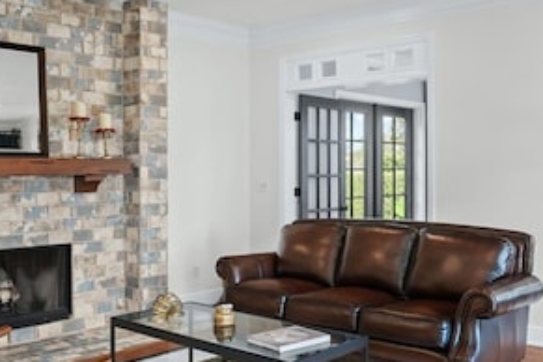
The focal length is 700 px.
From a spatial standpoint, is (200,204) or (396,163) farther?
(396,163)

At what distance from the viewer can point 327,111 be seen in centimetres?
713

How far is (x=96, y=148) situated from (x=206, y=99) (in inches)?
50.8

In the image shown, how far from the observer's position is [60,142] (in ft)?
18.1

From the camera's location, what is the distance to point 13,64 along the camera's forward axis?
5.21 metres

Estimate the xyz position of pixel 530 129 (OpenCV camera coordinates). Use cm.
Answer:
(189, -37, 502)

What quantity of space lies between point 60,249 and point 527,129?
368 cm

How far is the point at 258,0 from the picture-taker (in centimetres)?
581

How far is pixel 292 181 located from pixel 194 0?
195cm

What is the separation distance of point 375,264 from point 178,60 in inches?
110

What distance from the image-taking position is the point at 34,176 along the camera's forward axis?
5.17 m

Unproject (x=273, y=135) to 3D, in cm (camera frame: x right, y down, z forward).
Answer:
(2, -45, 683)

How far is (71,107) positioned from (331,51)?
7.71 feet

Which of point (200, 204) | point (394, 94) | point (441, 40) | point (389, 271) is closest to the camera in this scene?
point (389, 271)

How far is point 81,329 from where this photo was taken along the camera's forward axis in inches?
223

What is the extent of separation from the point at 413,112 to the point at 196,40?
10.8 ft

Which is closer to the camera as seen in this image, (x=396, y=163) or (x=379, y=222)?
(x=379, y=222)

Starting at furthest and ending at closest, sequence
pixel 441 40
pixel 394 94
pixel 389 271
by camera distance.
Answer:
pixel 394 94 → pixel 441 40 → pixel 389 271

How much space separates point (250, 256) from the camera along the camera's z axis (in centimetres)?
524

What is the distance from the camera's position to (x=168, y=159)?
6.26 metres

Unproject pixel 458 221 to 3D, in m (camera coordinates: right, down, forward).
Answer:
(1.46, 0.31, 5.42)

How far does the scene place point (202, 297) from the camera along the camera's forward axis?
656 cm
